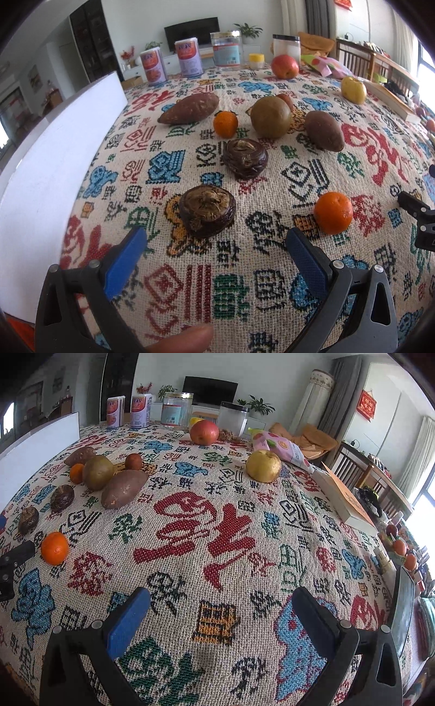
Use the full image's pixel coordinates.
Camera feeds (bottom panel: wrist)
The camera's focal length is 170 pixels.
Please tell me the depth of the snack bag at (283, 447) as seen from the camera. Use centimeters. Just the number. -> 38.5
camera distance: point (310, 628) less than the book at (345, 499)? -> yep
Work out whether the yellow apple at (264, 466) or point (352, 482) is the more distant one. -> point (352, 482)
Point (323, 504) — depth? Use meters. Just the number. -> 0.298
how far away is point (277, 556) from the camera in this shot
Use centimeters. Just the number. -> 17.6
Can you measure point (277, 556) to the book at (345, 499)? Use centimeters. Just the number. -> 27.0
